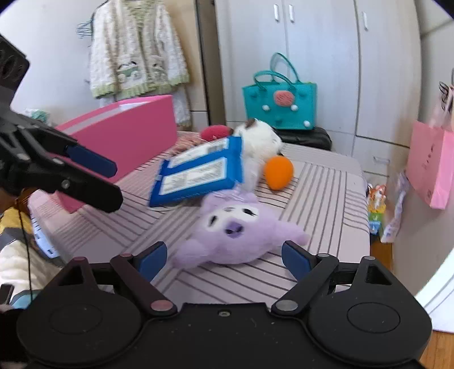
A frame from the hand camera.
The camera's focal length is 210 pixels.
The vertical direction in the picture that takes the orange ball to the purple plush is down.
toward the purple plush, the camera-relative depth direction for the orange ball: closer
